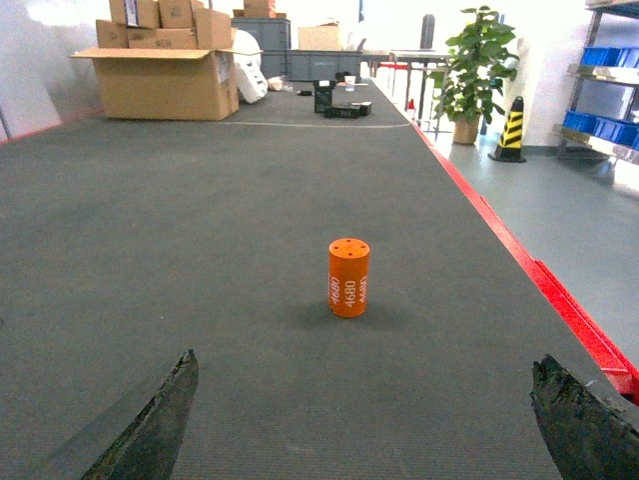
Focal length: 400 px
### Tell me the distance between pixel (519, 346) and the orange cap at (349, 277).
Approximately 19.3 centimeters.

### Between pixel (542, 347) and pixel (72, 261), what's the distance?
About 61.2 centimeters apart.

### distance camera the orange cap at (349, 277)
The orange cap at (349, 277) sits about 43.2 centimeters away.

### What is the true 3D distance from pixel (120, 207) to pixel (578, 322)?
They're about 75.4 centimeters apart.

